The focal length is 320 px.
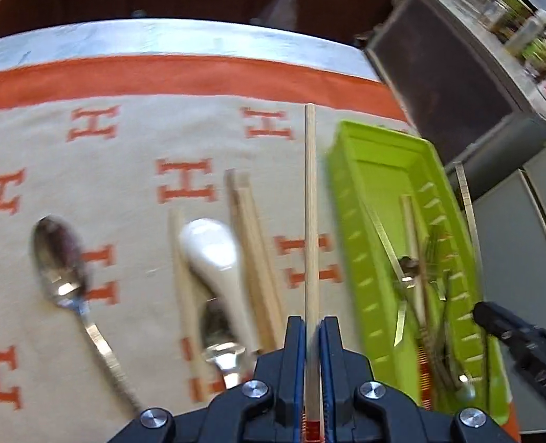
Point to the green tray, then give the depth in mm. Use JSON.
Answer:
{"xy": [360, 215], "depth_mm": 254}

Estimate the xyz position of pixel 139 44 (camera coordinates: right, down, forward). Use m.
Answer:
(-0.177, -0.231, 0.347)

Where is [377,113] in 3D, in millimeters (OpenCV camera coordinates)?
(136, -147, 398)

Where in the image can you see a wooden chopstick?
(311, 215)

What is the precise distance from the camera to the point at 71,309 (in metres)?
0.191

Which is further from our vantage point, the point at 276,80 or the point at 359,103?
the point at 359,103

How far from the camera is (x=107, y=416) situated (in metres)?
0.164

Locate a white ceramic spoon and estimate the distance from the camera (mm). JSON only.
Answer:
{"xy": [216, 259], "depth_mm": 222}

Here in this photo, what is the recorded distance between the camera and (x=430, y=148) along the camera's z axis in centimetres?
32.1

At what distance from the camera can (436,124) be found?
2.412 feet

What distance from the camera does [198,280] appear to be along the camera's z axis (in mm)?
229

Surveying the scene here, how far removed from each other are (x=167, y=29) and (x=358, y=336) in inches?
17.53

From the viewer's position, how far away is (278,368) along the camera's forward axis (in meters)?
0.089

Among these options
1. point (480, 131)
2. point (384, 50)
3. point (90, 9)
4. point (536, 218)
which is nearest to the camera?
point (536, 218)

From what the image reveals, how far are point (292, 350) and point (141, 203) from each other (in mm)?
195

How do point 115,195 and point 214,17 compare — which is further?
point 214,17

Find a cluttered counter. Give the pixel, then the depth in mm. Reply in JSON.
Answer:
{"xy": [518, 21], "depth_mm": 613}

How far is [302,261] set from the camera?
0.856 feet

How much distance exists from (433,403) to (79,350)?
0.287m

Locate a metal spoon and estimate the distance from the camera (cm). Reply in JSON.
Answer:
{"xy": [61, 264], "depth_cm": 18.8}

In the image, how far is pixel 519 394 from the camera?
476 millimetres

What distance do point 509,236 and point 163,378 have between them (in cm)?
68.8
